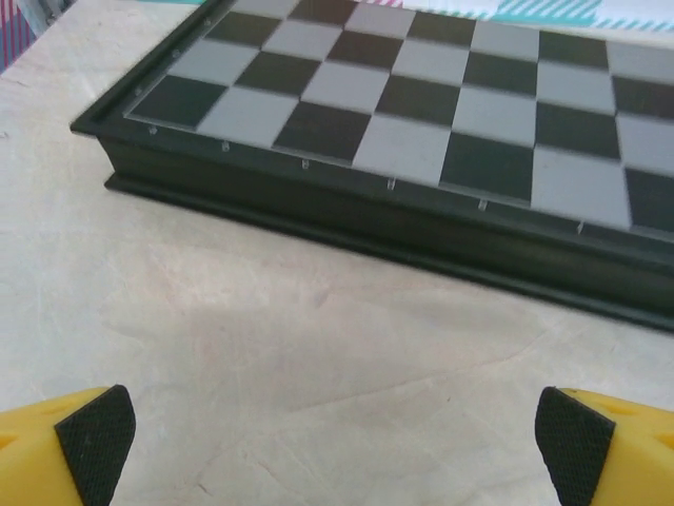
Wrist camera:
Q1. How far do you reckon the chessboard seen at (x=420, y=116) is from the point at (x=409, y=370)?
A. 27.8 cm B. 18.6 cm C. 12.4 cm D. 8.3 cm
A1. C

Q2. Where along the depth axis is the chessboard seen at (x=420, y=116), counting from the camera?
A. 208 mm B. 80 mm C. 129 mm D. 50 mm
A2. A

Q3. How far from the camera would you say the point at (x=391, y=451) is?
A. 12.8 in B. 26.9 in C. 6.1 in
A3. C

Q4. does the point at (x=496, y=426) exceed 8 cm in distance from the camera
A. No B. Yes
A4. B

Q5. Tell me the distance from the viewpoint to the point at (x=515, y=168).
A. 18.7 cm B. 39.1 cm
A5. A

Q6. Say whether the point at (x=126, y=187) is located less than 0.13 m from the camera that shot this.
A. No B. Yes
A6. A

